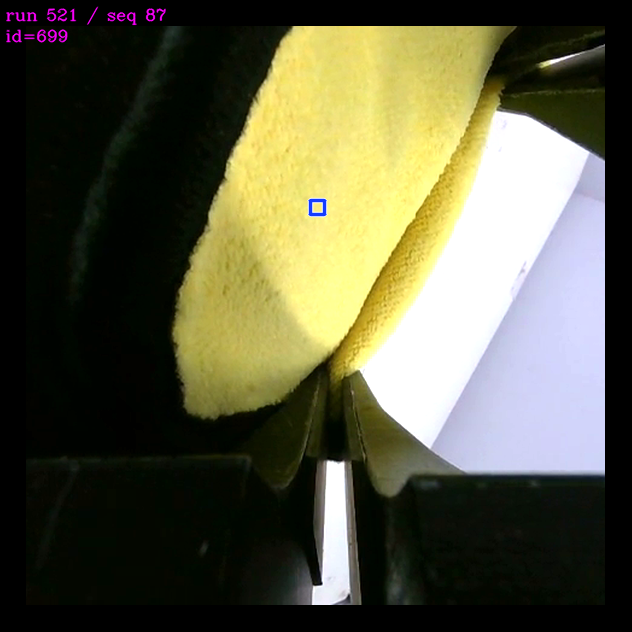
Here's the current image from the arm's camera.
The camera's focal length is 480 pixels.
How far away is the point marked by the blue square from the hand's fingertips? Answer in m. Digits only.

0.067

